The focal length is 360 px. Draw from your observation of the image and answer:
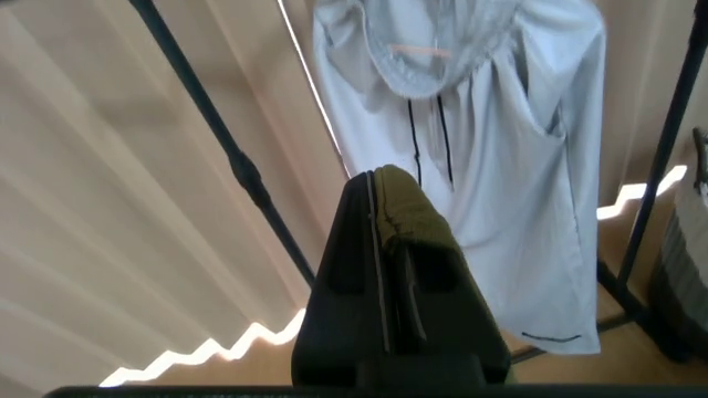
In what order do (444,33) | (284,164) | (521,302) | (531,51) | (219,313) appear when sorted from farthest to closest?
(219,313) → (284,164) → (521,302) → (444,33) → (531,51)

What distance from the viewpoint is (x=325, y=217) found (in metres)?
0.934

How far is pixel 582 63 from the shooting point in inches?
13.00

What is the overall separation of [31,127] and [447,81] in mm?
712

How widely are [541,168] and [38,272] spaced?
1.056m

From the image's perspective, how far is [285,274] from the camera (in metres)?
1.020

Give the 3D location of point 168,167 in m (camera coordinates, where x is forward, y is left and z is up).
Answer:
(0.723, 0.370, 0.065)

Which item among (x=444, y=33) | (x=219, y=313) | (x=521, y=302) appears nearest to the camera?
(x=444, y=33)

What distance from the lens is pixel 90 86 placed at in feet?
1.979

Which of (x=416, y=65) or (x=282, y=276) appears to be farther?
(x=282, y=276)

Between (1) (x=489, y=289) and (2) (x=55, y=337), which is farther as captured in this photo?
(2) (x=55, y=337)

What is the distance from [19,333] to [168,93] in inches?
32.66

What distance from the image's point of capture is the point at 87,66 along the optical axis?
0.581 metres

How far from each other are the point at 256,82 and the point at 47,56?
1.063 ft

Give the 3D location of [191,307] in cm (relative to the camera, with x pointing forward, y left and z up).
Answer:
(102.6, 45.9, -31.3)

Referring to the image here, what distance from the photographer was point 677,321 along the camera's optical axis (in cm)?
85.1

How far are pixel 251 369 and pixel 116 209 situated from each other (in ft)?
2.286

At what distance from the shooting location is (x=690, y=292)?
30.79 inches

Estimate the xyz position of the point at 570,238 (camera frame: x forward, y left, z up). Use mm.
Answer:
(456, -281, -50)

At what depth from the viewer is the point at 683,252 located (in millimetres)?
788

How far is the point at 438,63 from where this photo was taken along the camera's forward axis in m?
0.456

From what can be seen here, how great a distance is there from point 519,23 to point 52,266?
3.400ft
